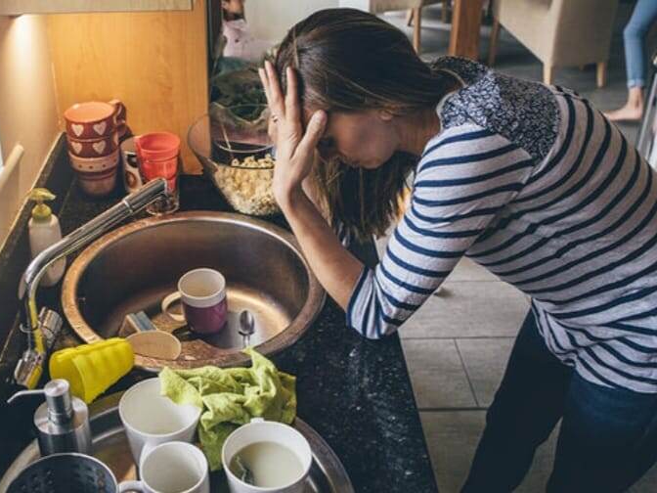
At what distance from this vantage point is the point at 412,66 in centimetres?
104

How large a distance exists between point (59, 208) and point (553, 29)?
3000 mm

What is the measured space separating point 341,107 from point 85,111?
70 centimetres

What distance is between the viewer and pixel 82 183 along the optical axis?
5.04ft

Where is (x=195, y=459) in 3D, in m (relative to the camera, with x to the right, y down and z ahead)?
(-0.15, 0.23, 0.91)

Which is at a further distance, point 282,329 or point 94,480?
point 282,329

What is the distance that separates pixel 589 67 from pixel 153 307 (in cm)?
377

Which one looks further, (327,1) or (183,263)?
(327,1)

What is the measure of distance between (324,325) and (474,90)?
17.4 inches

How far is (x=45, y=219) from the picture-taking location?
1286mm

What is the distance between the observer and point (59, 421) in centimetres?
92

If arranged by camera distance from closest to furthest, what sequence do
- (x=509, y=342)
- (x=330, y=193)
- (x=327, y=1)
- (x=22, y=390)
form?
(x=22, y=390) → (x=330, y=193) → (x=509, y=342) → (x=327, y=1)

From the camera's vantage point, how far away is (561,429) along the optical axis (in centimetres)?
142

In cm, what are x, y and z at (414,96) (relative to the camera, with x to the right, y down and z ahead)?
(11, -19, 104)

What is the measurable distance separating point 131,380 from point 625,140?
757 millimetres

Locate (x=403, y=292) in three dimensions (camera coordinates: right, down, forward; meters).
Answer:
(0.10, 0.06, 1.05)

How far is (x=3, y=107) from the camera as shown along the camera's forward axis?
1268mm

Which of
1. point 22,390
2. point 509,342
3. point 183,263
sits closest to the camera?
point 22,390

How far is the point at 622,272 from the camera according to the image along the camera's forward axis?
1126 mm

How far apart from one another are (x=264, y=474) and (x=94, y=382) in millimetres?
289

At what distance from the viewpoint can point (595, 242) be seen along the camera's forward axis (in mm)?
1094

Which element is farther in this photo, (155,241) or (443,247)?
(155,241)

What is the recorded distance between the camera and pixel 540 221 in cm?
106
